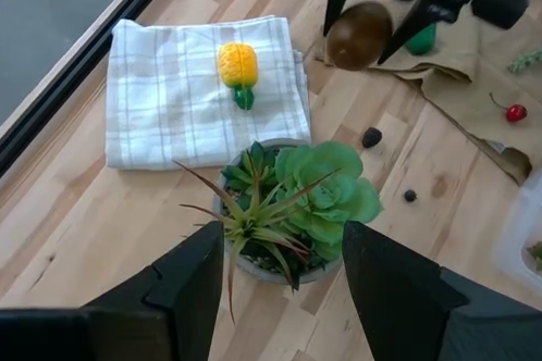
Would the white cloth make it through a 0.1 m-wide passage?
no
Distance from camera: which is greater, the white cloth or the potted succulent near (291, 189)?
The white cloth is further.
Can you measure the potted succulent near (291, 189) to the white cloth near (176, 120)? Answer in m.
I'd say 0.214 m.
